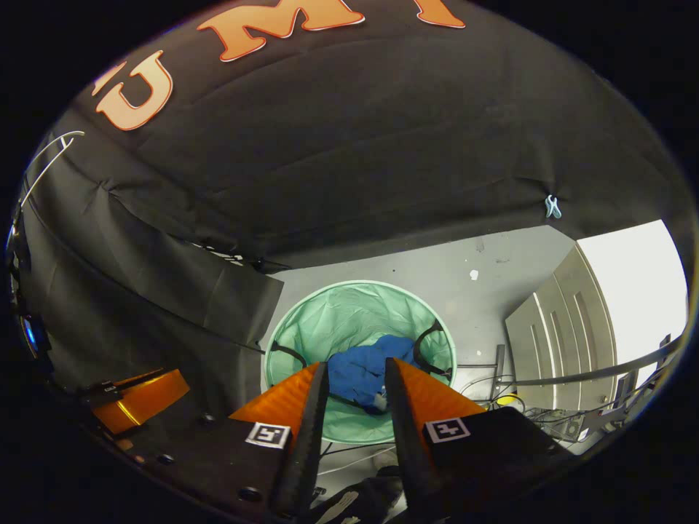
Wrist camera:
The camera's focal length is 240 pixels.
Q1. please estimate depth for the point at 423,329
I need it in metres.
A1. 0.461

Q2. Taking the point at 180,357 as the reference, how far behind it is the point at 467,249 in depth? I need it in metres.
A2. 0.315

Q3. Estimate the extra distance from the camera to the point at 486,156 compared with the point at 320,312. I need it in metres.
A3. 0.114

